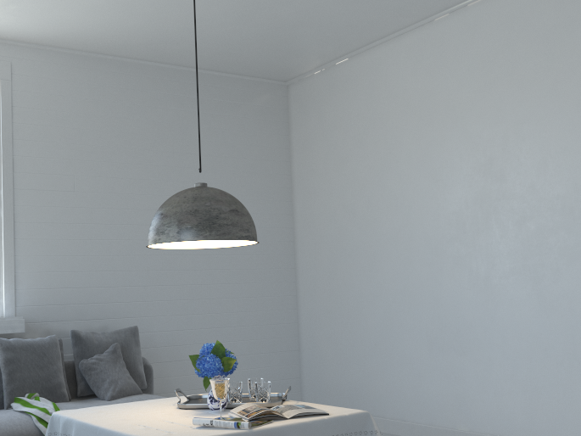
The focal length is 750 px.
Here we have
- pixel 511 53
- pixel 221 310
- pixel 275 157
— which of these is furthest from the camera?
pixel 275 157

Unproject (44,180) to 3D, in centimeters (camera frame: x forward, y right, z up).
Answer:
(670, -222, 34)

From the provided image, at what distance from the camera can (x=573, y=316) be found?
5.51 metres

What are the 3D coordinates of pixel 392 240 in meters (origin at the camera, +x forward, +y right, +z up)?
(7.03, 0.94, -0.21)

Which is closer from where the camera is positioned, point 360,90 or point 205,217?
point 205,217

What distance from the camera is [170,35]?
22.1 feet

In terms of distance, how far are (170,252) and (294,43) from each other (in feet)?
7.66

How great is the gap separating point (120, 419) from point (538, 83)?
3990 mm

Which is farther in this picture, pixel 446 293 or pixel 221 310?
pixel 221 310

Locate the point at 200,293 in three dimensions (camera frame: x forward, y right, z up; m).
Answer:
(7.51, -0.91, -0.76)

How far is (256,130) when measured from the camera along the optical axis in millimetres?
8140

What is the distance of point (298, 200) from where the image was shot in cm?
822

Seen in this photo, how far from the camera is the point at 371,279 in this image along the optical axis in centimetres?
724

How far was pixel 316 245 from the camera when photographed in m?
7.94

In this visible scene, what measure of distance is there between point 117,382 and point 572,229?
369cm

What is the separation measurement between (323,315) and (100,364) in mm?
2560

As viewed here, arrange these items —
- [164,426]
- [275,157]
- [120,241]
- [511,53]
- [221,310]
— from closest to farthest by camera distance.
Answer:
[164,426] → [511,53] → [120,241] → [221,310] → [275,157]

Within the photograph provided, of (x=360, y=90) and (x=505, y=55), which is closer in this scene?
(x=505, y=55)

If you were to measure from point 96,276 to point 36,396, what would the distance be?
1.47 m

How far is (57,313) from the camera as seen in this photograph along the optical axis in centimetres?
662

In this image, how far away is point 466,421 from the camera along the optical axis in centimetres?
627

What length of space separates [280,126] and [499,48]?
2855mm

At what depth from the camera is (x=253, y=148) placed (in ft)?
26.5
